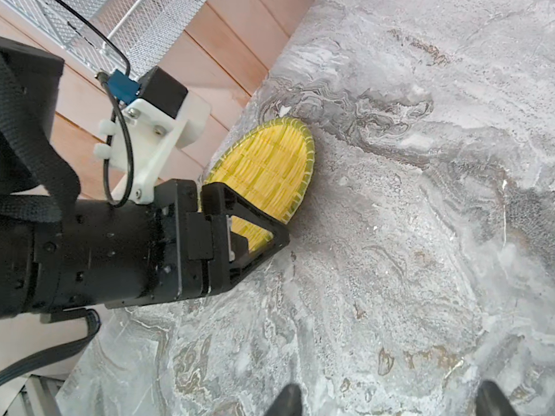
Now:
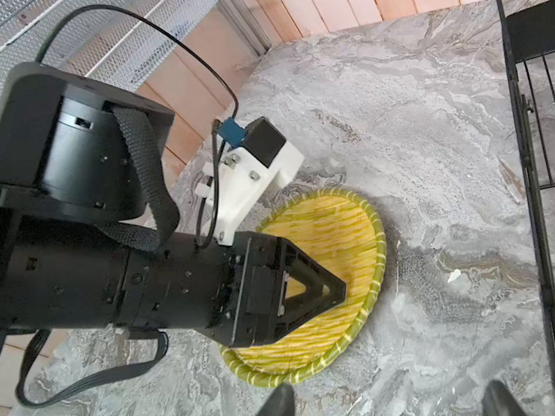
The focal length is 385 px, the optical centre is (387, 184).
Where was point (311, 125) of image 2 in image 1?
[388, 47]
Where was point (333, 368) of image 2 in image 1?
[426, 323]
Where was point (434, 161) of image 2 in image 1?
[549, 85]
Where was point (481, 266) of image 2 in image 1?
out of view
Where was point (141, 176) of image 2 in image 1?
moved
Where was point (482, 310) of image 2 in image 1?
out of view
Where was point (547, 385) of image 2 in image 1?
out of view
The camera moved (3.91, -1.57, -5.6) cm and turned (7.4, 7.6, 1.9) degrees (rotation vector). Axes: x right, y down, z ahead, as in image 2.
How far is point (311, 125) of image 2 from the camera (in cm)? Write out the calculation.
Match in image 1: (388, 47)
Lens distortion: small, but non-square pixels can throw off triangulation
Depth by eye ~ 52.4 cm
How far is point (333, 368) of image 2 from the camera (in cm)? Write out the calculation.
Match in image 1: (426, 323)
Lens distortion: small, but non-square pixels can throw off triangulation
Depth by eye ~ 30.6 cm
